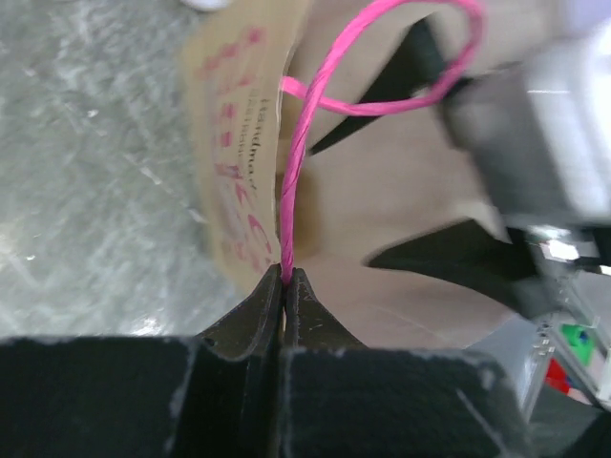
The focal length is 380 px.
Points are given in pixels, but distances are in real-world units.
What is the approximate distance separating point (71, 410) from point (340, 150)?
350 mm

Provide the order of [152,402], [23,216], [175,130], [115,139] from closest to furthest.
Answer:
[152,402]
[23,216]
[115,139]
[175,130]

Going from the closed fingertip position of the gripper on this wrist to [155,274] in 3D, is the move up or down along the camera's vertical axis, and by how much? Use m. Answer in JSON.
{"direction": "down", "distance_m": 0.026}

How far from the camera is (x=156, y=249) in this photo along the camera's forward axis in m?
0.377

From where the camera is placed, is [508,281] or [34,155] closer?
[508,281]

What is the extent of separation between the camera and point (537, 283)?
0.150 meters

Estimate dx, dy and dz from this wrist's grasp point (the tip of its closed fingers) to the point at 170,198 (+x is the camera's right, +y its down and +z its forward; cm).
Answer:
(-13.2, -5.1, 23.6)

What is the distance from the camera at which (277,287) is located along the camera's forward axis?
119 millimetres

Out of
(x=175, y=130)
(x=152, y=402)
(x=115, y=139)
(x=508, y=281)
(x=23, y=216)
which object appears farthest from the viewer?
(x=175, y=130)

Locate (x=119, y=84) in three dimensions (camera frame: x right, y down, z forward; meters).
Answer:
(-0.180, -0.144, 0.363)

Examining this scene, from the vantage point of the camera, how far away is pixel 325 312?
0.318 ft

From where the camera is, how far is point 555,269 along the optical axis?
0.481 feet

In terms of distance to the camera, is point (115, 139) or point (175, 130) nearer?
point (115, 139)

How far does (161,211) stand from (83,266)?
88mm

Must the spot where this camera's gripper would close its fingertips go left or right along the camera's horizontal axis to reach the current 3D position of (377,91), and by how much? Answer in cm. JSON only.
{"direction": "right", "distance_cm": 4.2}

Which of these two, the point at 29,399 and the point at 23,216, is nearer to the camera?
the point at 29,399

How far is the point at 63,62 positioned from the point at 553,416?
0.982m

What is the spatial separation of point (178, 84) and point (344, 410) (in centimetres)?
42.2

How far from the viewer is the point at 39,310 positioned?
0.326m

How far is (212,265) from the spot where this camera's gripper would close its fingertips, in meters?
0.276

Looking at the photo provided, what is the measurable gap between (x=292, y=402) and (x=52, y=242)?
1.230 feet

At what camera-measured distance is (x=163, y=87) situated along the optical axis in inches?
15.13

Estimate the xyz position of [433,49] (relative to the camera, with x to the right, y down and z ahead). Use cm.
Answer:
(4.9, -6.9, 14.1)

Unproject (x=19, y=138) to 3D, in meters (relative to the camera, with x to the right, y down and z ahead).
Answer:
(-0.247, -0.080, 0.321)

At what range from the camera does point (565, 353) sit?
0.767m

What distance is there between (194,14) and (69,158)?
0.669 ft

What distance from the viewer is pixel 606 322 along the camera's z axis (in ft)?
2.875
